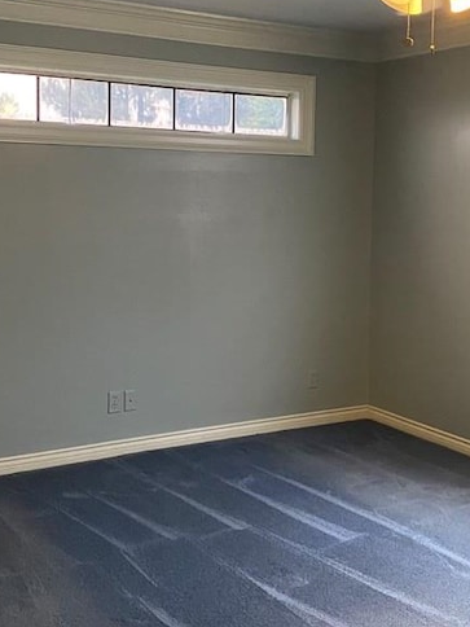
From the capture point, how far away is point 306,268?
17.6ft

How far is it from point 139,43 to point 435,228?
80.4 inches

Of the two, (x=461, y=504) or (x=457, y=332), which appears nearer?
(x=461, y=504)

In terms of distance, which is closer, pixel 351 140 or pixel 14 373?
pixel 14 373

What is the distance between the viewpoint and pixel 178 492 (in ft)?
13.9

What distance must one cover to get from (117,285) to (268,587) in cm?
201

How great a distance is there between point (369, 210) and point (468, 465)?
1762 mm

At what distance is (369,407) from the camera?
18.8 feet

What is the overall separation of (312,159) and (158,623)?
10.3ft

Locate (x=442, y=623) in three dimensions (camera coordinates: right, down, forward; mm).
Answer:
(720, 1071, 3054)

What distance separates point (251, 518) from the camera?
12.9ft

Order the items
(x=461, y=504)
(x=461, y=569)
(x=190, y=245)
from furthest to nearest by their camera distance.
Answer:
1. (x=190, y=245)
2. (x=461, y=504)
3. (x=461, y=569)

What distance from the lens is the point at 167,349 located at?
4.92 m

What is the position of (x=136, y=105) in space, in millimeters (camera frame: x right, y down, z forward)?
(-548, -1157, 4691)

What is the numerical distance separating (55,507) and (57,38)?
2.34m

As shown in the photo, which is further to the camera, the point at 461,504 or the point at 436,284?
the point at 436,284

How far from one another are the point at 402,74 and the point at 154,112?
5.29 ft

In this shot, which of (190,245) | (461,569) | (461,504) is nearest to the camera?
(461,569)

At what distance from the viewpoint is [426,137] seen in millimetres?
5092

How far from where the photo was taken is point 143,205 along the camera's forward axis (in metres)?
4.73

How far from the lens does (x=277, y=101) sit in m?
5.19

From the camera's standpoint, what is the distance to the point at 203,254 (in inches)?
196

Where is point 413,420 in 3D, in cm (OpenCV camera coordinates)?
(111, 66, 537)
